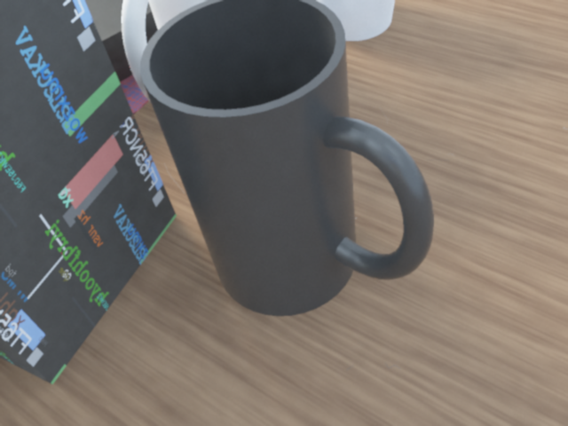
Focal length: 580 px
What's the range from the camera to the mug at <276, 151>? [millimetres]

175 mm

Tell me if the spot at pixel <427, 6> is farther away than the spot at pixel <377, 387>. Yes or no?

Yes

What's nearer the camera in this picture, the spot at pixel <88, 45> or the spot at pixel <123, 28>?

The spot at pixel <88, 45>

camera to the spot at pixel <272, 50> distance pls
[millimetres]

218 mm

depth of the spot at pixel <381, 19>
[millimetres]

358 mm

